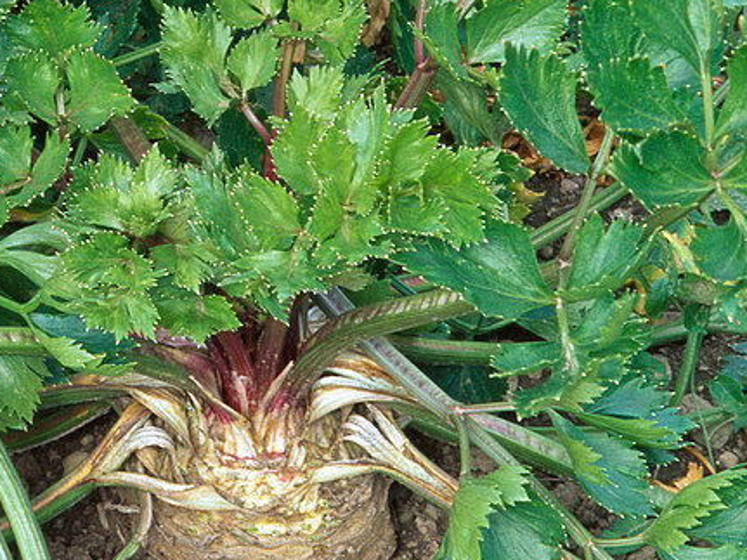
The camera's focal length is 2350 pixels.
<question>how about the serrated green leaf near <545, 106>, is it farther than 70 inches from the camera
A: Yes B: No</question>
<answer>B</answer>
<question>What distance separates the celeriac root near <269, 479> from the camera?
A: 14.8 inches B: 23.8 inches C: 38.2 inches D: 61.4 inches</question>
<answer>C</answer>
<question>How far does the camera sit from point <87, 103>?
A: 77.5 inches B: 51.5 inches C: 34.1 inches D: 116.8 inches</question>
<answer>C</answer>
<question>What's the camera's distance to point <238, 444>?
A: 83.2 inches B: 38.1 inches</question>
<answer>B</answer>
<question>I'd like the distance from the camera to point <215, 507>.
A: 24.9 inches B: 16.2 inches C: 38.5 inches</question>
<answer>C</answer>
<question>Point <272, 475> is how far from the camera?
A: 38.2 inches B: 102.6 inches C: 62.6 inches</question>
<answer>A</answer>
